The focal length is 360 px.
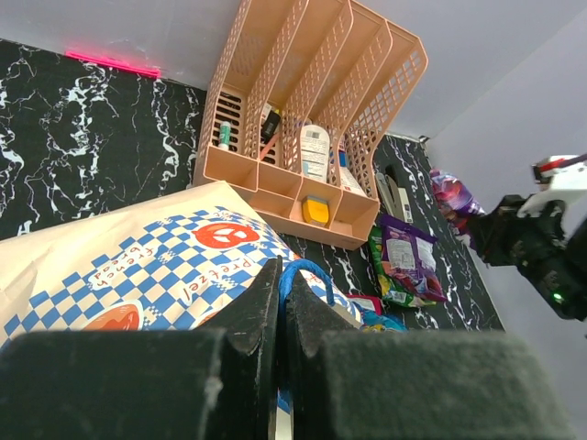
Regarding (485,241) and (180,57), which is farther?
(180,57)

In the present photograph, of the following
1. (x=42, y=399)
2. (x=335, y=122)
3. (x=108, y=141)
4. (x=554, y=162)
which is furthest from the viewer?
(x=335, y=122)

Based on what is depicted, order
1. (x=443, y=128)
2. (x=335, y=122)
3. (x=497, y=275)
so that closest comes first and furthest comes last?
(x=335, y=122), (x=497, y=275), (x=443, y=128)

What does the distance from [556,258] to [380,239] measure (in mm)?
332

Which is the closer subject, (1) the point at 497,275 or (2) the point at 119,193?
(2) the point at 119,193

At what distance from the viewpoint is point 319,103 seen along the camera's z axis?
0.765 metres

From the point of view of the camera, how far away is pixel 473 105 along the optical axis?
0.954 meters

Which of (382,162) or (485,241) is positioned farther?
(382,162)

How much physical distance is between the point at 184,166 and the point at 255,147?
0.125 m

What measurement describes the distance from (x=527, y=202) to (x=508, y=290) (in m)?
0.499

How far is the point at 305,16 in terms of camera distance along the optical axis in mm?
617

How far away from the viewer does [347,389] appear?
0.098ft

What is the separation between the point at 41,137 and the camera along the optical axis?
51.8 centimetres

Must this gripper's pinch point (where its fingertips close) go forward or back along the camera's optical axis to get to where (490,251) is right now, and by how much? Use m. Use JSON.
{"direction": "forward", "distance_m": 0.318}

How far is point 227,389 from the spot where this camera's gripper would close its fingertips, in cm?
11.0

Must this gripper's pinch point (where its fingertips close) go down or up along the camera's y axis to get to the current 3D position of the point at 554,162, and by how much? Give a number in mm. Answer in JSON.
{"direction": "up", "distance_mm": 85}

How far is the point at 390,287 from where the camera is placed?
65.1 centimetres

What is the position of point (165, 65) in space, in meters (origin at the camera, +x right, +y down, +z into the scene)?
(-0.234, -0.303, 0.688)

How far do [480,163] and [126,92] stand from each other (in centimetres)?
84.1

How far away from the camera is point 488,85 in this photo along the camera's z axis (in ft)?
2.978

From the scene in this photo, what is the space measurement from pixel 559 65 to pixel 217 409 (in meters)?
1.026

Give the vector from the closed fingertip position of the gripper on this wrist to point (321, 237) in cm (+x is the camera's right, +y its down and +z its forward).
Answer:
(6.4, 0.9, 50.3)

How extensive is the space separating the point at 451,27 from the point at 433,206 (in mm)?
401

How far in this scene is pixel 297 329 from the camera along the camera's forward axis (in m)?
0.078

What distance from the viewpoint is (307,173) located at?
681mm

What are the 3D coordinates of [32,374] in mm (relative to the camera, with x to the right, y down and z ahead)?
(-22, 13, 31)

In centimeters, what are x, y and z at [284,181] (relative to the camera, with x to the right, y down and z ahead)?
(-0.4, -6.9, 60.0)
